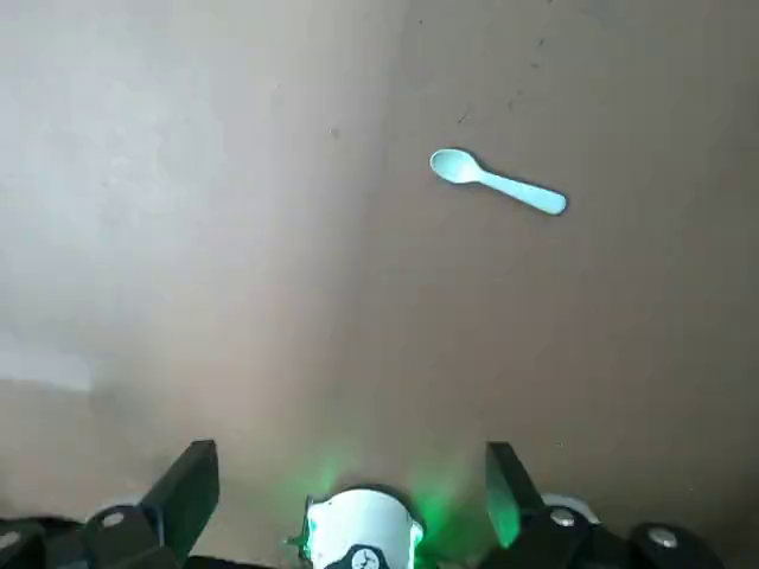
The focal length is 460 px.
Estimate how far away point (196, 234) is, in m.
0.552
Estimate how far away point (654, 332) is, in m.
0.565
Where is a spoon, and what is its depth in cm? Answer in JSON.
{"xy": [498, 185], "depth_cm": 50.3}
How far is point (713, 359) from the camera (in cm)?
57.6
